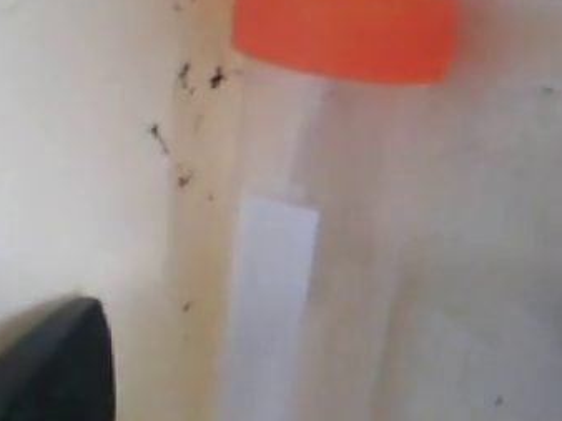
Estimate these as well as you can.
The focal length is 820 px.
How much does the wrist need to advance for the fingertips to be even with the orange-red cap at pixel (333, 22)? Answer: 0.013 m
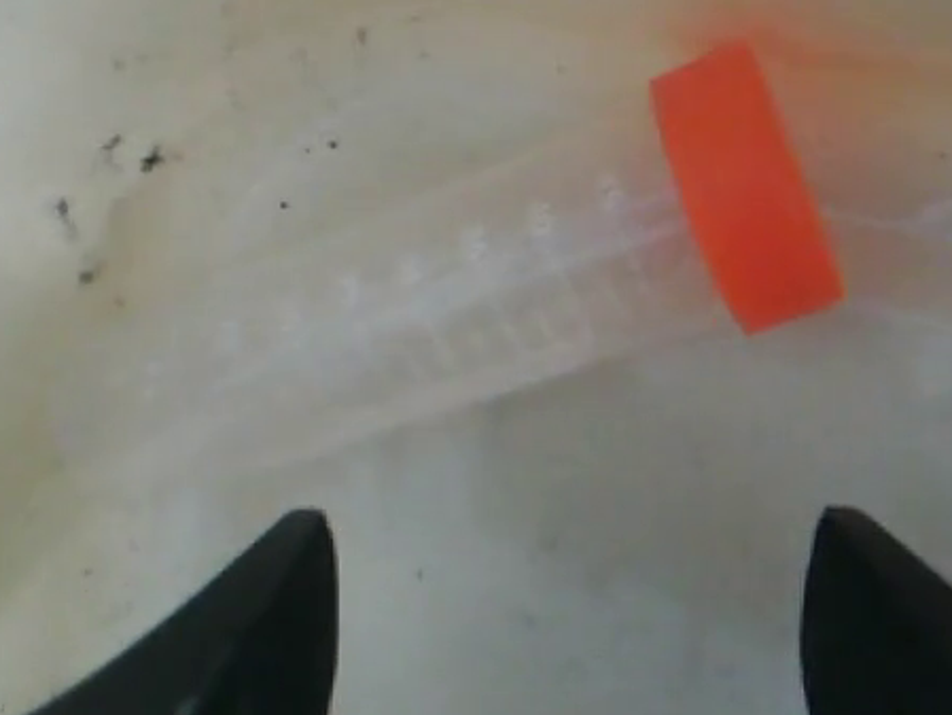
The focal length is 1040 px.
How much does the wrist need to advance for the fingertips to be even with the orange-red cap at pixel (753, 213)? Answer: 0.020 m
